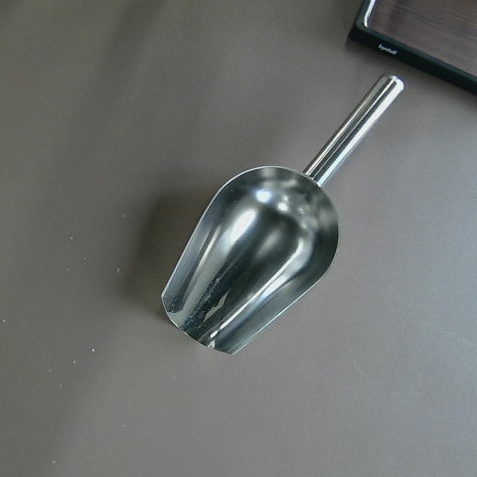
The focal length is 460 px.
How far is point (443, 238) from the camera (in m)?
0.374
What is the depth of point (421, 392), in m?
0.364
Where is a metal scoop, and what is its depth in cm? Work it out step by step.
Position in the image: (261, 245)
Endpoints: (198, 341), (346, 119)
Size in pixels = sqrt((346 - 198)^2 + (341 - 119)^2) = 267 px
Actual size: about 19.3 cm
Distance = focal length * actual size / size in pixels = 460 * 19.3 / 267 = 33.3 cm
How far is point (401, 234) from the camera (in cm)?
37.1
